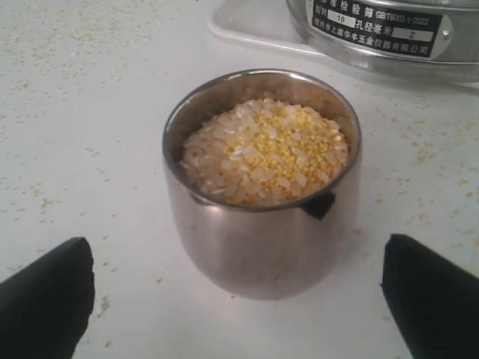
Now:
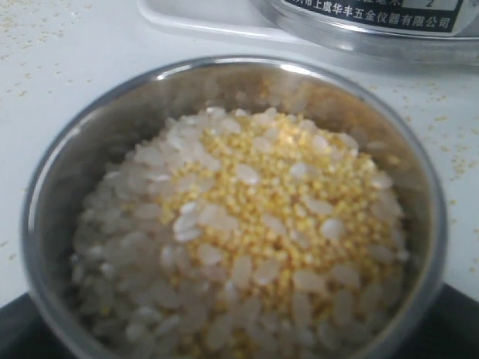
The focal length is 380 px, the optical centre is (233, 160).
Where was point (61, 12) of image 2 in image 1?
[151, 21]
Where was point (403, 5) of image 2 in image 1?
[392, 35]
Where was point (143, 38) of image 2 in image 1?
[207, 45]
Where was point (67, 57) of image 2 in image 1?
[152, 55]
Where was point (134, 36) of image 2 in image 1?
[201, 43]
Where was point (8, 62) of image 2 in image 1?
[112, 56]
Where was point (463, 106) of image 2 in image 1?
[441, 115]
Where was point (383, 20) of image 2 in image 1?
[379, 45]
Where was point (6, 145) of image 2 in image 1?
[108, 112]
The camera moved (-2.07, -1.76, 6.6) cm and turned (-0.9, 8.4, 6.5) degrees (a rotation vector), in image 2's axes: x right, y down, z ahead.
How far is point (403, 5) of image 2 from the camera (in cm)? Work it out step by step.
Same point in image 1: (392, 35)
Lens distortion: small
Without the rotation = (392, 35) rotated by (0.9, -8.4, -6.5) degrees = (316, 21)
Parallax in x = 316 − 403 = -87 px
Pixels from centre = 316 − 233 = 83 px
Depth = (focal length × move right − pixels from centre × move ahead) ÷ parallax = (380 × (-2.07) − 83 × 6.6) ÷ (-87) = (-786.6 − 547.8) ÷ (-87) = -1334.4 ÷ (-87) = 15.3 cm
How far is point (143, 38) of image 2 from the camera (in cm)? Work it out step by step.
Same point in image 1: (207, 45)
Lens distortion: small
Without the rotation = (207, 45) rotated by (0.9, -8.4, -6.5) degrees = (136, 43)
Parallax in x = 136 − 143 = -7 px, too small to triangulate
Depth ≈ 22.5 cm
